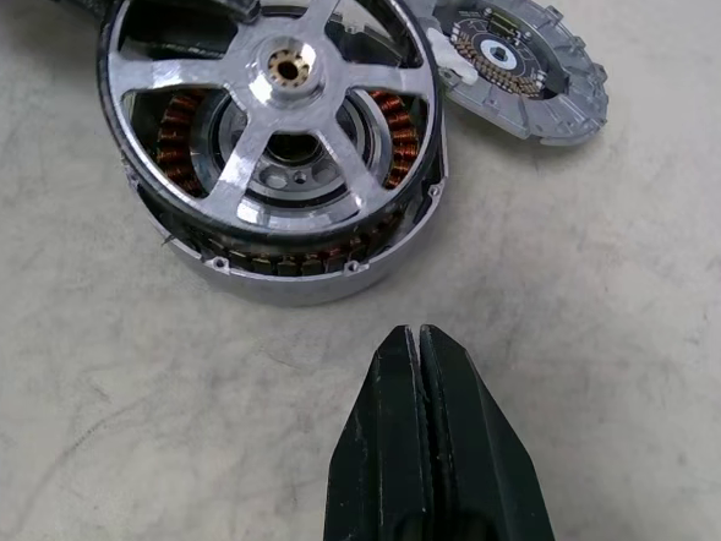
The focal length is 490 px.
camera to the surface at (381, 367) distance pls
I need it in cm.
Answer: 8.2
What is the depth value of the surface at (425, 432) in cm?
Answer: 7.0
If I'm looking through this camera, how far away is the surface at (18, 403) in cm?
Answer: 11.8
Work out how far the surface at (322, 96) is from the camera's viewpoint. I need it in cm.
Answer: 12.3
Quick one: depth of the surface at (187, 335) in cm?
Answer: 13.2
